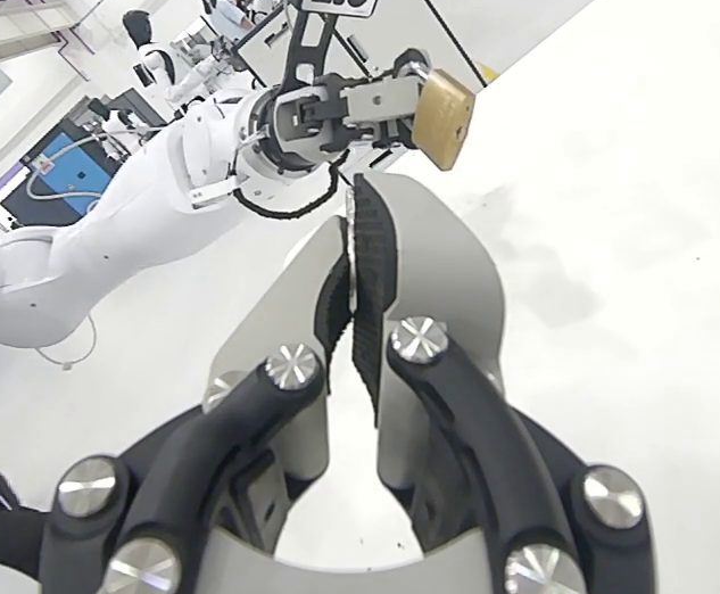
Q1. Tell me how far into the scene the spot at pixel (13,51) sits, measured from the camera.
A1. about 5.41 m

Q2. What's the z-distance of the padlock located at (441,115) from the camera?
A2. about 0.30 m

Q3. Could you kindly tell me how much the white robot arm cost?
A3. I'm sorry, but the photo doesn't show what the robot arm cost.

Q4. Along the viewing direction, how far away is the spot at pixel (664,331)?
A4. about 0.29 m

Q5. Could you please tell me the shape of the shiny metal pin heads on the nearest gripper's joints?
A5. Round, like discs

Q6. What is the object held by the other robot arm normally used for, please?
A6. Locking things securely

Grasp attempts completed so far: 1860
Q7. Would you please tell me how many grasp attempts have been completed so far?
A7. So far, 1860 grasp attempts have been completed.

